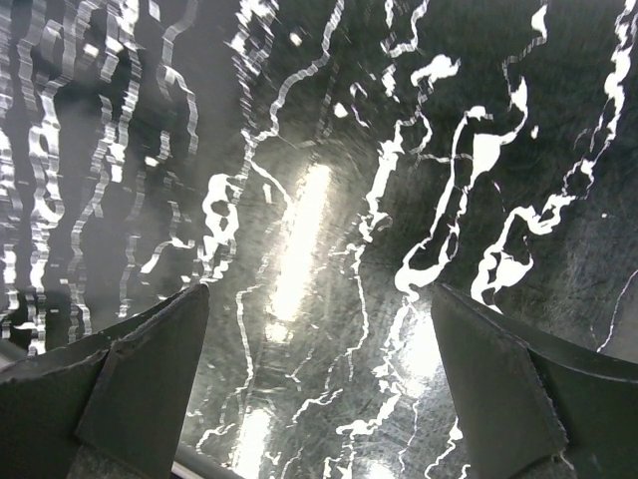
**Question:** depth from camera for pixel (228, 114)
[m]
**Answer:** 0.239 meters.

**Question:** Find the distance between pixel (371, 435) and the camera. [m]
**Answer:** 0.237 meters.

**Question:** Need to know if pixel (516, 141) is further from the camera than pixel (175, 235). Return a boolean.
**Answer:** False

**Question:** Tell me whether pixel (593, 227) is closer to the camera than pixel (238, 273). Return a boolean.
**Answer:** True

